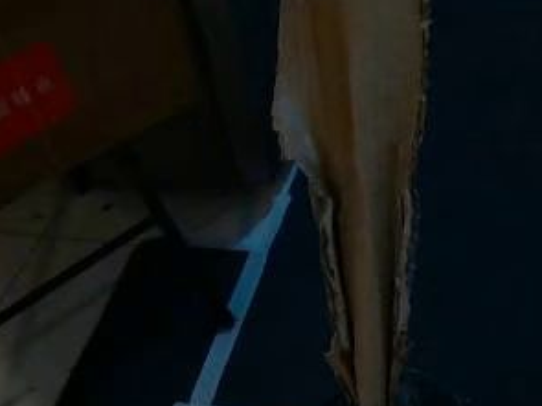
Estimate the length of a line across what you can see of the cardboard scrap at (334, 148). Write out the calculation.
Physical size ≈ 1.8 cm
Edges: (283, 146), (416, 152)
Apparent size = √((416 - 283)² + (152 - 146)²) = 133 px
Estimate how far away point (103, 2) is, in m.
0.59
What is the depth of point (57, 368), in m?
1.02
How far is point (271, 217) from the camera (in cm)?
114.8
